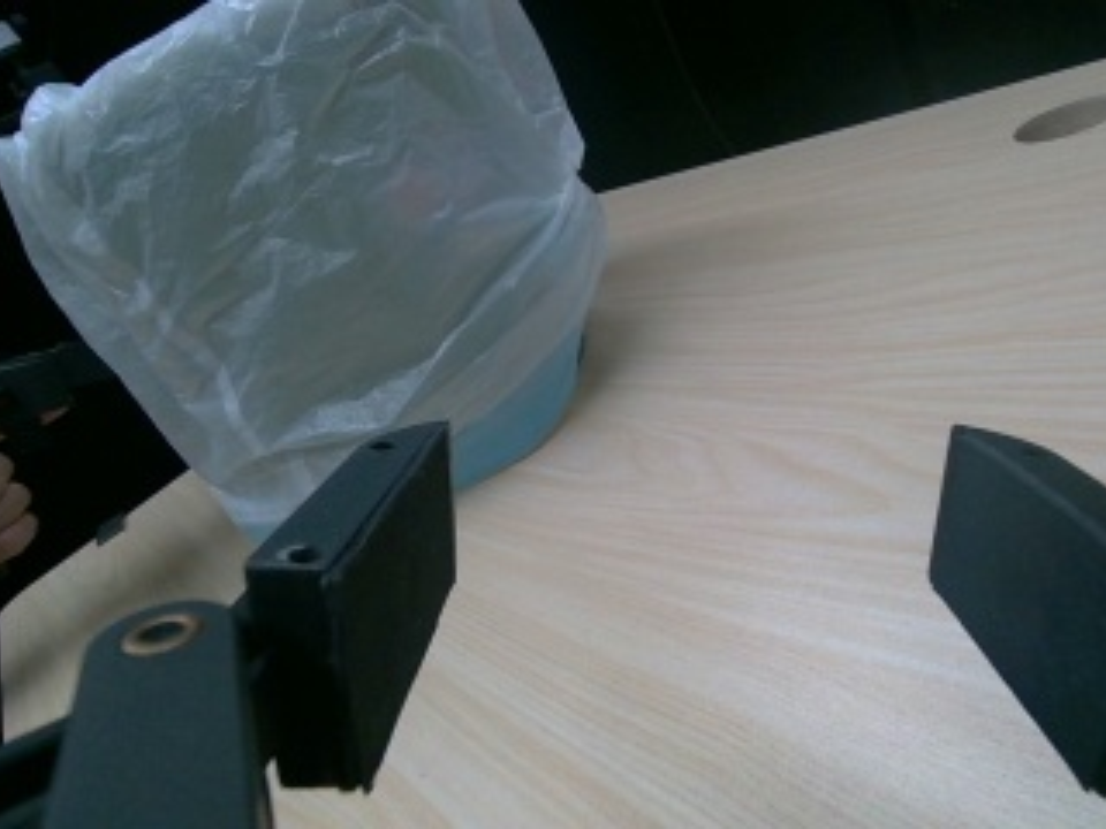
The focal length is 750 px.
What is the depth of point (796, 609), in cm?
19.7
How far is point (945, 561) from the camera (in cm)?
10.3
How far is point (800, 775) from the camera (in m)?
0.158
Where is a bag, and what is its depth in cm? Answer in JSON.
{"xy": [319, 243], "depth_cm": 29.1}
